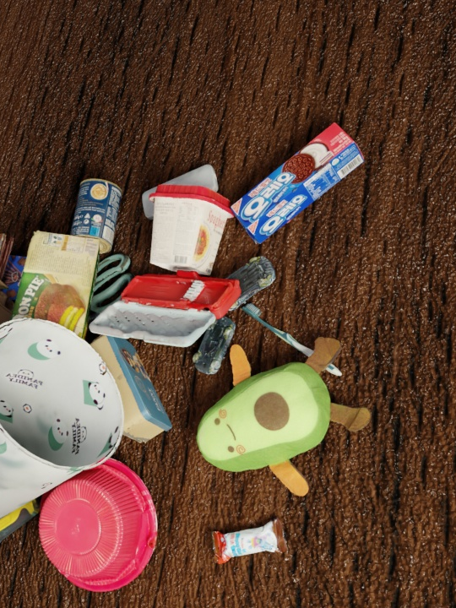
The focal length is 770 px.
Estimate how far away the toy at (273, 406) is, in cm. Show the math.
Opposite edges: (201, 419), (370, 419)
True size ≈ 22.9 cm
Size in pixels = 370 - 201 = 169 px
Distance = focal length · true size / size in pixels = 770 · 22.9 / 169 = 104.3 cm
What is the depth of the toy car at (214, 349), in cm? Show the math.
Opposite edges: (227, 317), (201, 372)
True size ≈ 9.2 cm
Size in pixels = √((227 - 201)² + (372 - 317)²) = 61 px
Distance = focal length · true size / size in pixels = 770 · 9.2 / 61 = 116.1 cm
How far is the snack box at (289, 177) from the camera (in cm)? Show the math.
Opposite edges: (242, 226), (352, 139)
True size ≈ 21.4 cm
Size in pixels = √((352 - 242)² + (226 - 139)²) = 140 px
Distance = focal length · true size / size in pixels = 770 · 21.4 / 140 = 117.7 cm
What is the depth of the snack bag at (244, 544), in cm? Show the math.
Opposite edges: (214, 548), (283, 534)
True size ≈ 9.4 cm
Size in pixels = √((283 - 214)² + (548 - 534)²) = 70 px
Distance = focal length · true size / size in pixels = 770 · 9.4 / 70 = 103.4 cm
